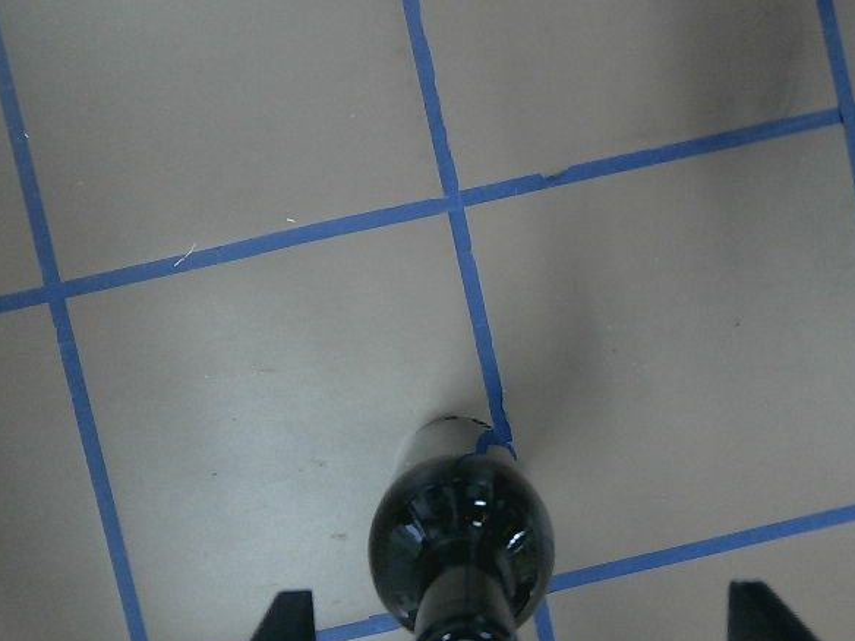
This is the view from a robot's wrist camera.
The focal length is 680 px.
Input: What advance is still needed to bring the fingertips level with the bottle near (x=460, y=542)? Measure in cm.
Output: 7.6 centimeters
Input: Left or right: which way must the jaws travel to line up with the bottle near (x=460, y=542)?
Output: Left
